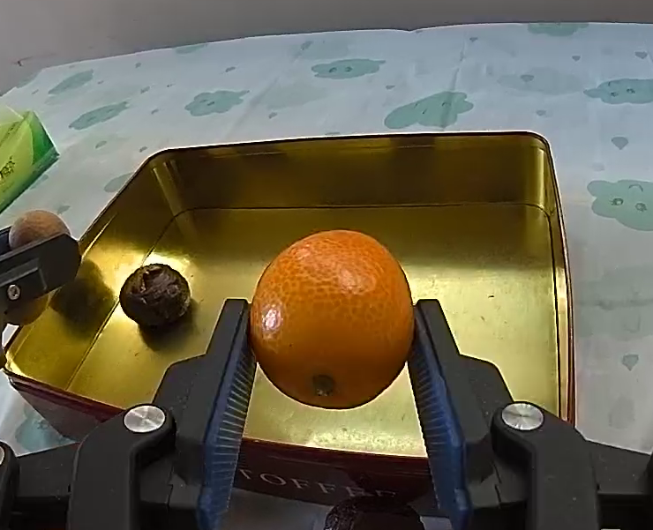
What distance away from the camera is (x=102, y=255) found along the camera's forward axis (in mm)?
288

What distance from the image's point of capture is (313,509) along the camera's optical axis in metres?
0.197

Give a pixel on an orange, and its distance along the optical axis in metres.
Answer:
[331, 317], 0.107 metres

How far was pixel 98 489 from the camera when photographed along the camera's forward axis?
0.066 m

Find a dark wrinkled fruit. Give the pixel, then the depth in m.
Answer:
(154, 294), 0.272 m

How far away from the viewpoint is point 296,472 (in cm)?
17.8

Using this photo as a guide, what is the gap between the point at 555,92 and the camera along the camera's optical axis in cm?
37.0

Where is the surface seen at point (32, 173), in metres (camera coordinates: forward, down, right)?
(0.447, -0.076, -0.274)

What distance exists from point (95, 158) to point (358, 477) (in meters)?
0.398

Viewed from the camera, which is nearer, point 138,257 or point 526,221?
point 526,221

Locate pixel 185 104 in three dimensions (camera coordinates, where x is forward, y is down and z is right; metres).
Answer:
(0.493, -0.151, -0.136)

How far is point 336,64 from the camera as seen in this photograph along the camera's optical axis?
0.482 metres

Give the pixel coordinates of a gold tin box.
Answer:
[545, 284]

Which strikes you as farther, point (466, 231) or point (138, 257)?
point (138, 257)

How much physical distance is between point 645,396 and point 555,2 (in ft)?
1.650

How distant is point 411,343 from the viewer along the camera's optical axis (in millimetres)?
116

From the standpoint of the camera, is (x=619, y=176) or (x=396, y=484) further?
(x=619, y=176)

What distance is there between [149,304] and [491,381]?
0.214 meters

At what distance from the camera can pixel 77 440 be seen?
0.238m

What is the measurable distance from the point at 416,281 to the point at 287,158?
104mm
